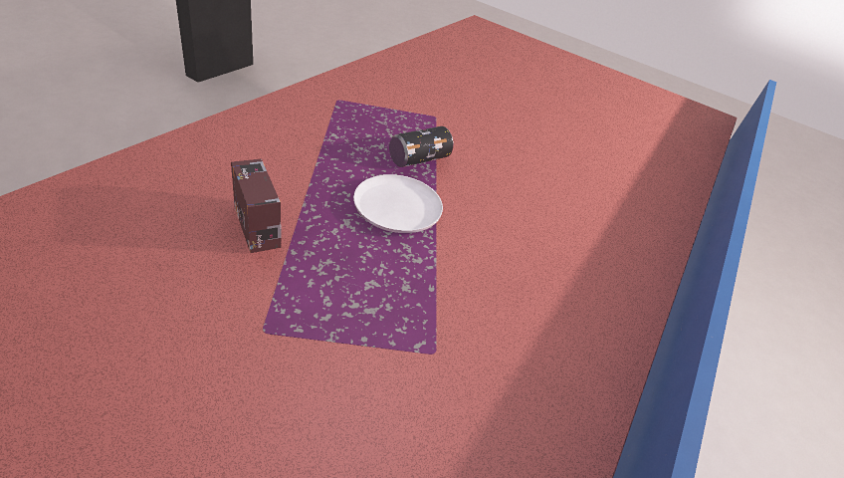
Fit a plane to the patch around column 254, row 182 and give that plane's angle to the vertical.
~90°
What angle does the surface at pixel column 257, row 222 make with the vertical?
~0°
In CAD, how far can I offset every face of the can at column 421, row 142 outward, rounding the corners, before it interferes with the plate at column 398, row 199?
~0.037 m
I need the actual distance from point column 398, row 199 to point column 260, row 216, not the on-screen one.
~0.282 m
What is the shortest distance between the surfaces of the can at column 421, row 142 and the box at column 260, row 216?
~0.285 m
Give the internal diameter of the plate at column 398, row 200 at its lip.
~0.159 m
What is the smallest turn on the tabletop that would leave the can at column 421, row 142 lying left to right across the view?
~34°
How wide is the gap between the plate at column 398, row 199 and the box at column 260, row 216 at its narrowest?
~0.145 m
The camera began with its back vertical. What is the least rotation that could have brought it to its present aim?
~41°
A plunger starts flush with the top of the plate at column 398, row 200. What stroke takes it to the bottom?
~0.014 m
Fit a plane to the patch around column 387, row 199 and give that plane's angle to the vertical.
~90°
